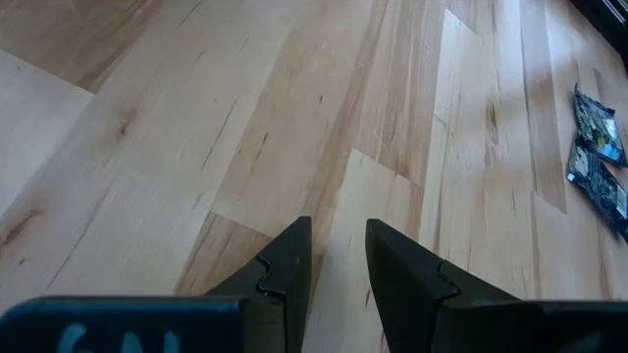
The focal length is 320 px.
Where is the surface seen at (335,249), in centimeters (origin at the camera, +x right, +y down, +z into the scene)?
(0.7, 2.6, 11.9)

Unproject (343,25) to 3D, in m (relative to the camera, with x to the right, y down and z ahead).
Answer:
(0.014, -0.077, 0.158)

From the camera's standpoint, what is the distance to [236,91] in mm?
117

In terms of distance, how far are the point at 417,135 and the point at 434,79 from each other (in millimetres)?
45

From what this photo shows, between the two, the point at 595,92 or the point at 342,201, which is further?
the point at 595,92

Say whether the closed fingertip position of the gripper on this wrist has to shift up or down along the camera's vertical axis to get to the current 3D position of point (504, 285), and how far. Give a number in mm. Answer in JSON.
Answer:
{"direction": "down", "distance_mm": 36}

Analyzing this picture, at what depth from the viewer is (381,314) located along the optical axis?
0.298 feet

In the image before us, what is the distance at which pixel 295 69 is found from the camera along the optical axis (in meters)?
0.135

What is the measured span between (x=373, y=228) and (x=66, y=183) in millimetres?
86

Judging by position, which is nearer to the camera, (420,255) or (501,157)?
(420,255)

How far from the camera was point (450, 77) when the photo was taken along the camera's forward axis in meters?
0.194

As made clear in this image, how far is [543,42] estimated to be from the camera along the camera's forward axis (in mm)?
293

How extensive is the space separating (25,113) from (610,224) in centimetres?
35.0

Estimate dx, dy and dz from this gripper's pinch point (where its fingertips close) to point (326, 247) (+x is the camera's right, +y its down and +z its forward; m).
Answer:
(-0.006, 0.006, 0.008)

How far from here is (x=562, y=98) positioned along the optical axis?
0.275 metres

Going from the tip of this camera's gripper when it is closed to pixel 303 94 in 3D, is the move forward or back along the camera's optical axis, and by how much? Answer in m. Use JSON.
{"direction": "forward", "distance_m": 0.023}

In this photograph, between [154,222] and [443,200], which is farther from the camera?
[443,200]

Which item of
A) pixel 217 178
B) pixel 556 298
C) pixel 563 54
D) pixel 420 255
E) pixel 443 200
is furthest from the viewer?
pixel 563 54

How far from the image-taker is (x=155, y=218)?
3.62 inches

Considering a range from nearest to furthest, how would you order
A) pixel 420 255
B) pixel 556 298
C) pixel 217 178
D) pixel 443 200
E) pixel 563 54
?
pixel 420 255 < pixel 217 178 < pixel 443 200 < pixel 556 298 < pixel 563 54

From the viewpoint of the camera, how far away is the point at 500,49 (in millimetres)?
242

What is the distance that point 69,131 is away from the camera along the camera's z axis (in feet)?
0.287

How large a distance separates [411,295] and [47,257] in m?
0.088

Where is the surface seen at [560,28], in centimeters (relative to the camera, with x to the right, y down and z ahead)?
(25.8, -15.8, 33.1)

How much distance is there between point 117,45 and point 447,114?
0.161 m

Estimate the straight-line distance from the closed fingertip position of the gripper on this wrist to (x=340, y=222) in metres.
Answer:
0.014

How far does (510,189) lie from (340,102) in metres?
0.125
